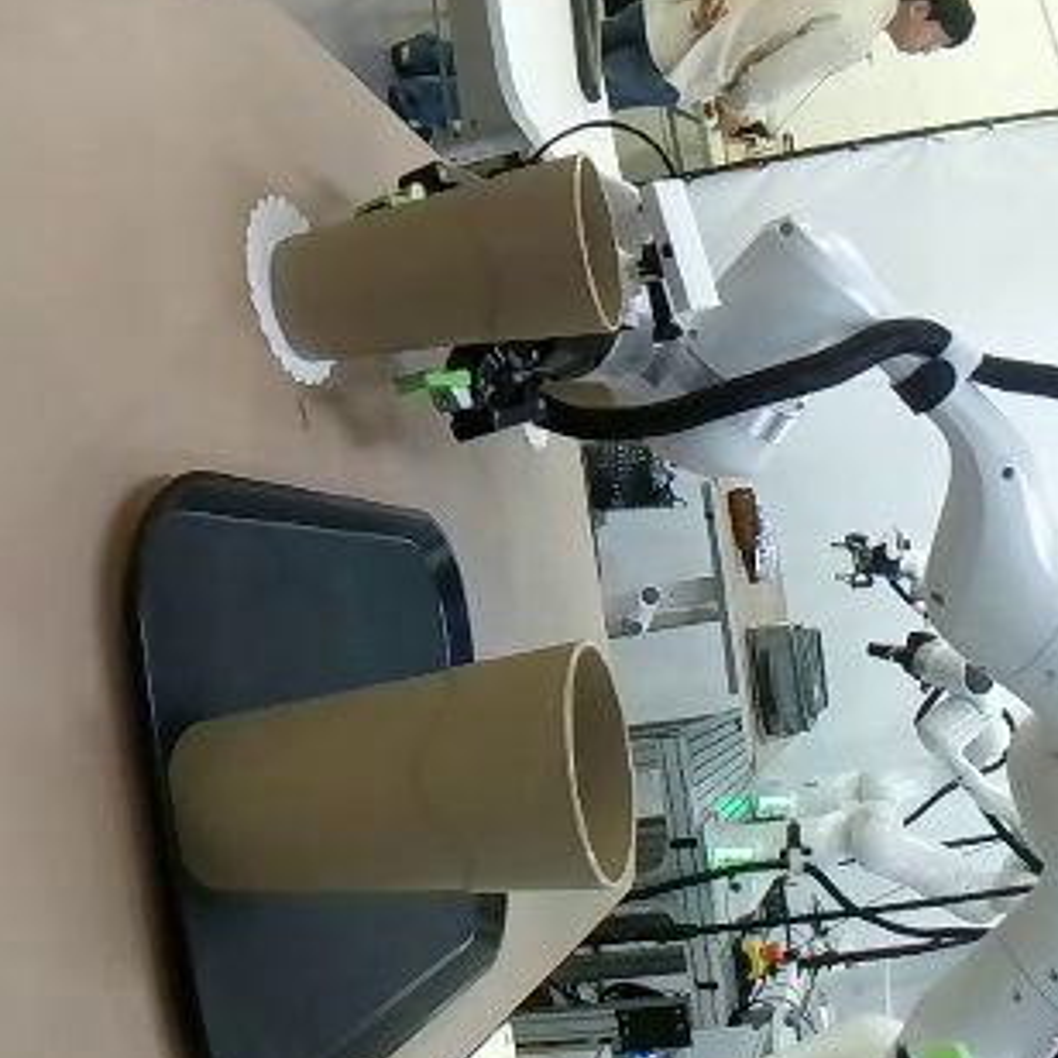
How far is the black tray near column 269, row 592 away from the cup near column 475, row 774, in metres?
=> 0.19 meters
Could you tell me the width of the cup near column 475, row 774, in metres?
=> 0.07 meters
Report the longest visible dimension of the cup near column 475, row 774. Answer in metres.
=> 0.17 meters
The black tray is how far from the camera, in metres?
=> 0.53 meters
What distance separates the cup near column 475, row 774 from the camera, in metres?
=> 0.38 meters
